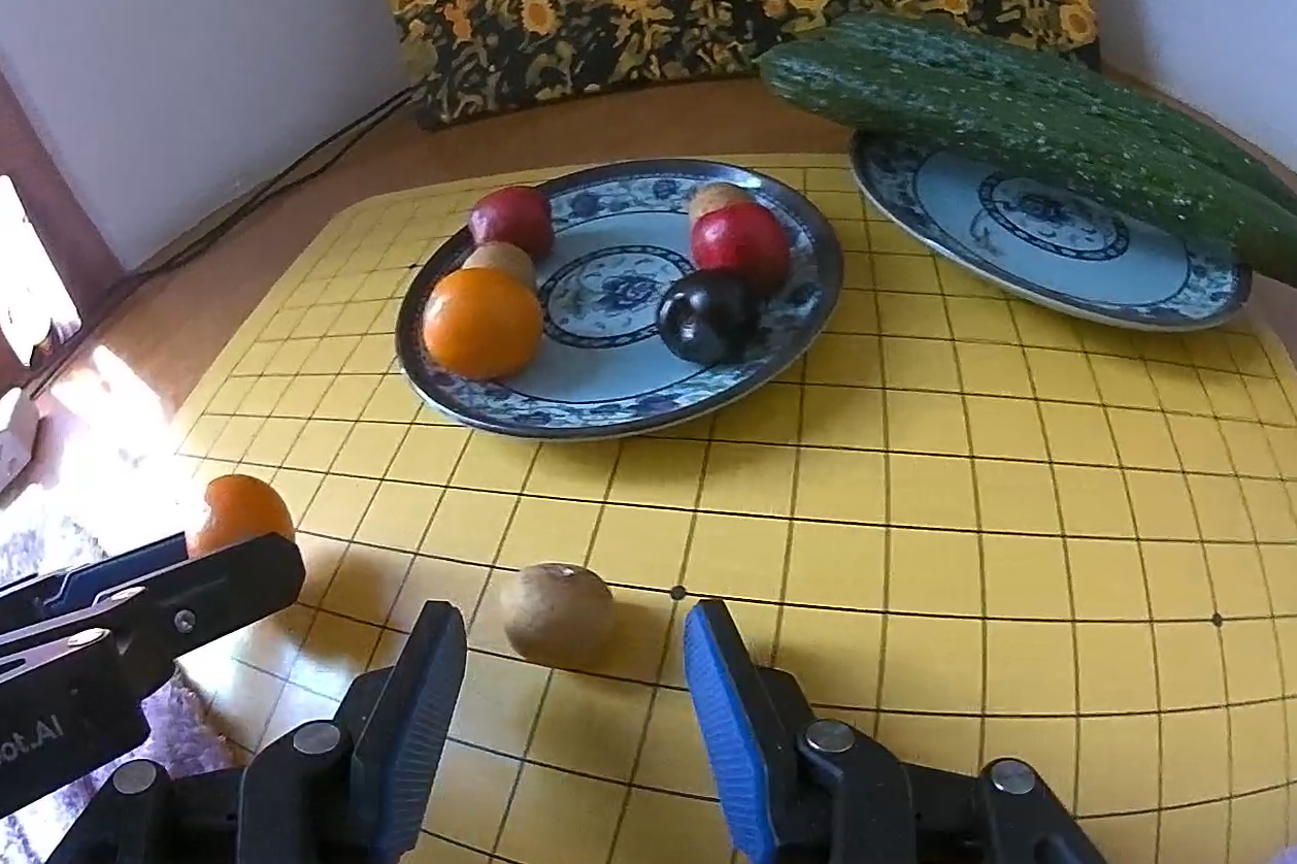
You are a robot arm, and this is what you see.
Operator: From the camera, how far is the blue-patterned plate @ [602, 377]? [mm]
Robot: Around 184 millimetres.
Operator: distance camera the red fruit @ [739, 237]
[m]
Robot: Around 0.172 metres.
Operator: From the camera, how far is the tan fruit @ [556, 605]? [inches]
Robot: Around 4.8 inches.
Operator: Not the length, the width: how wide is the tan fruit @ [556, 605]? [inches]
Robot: Around 0.9 inches.
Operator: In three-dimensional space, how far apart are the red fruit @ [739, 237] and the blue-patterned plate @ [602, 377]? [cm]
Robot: Around 5.8 centimetres.
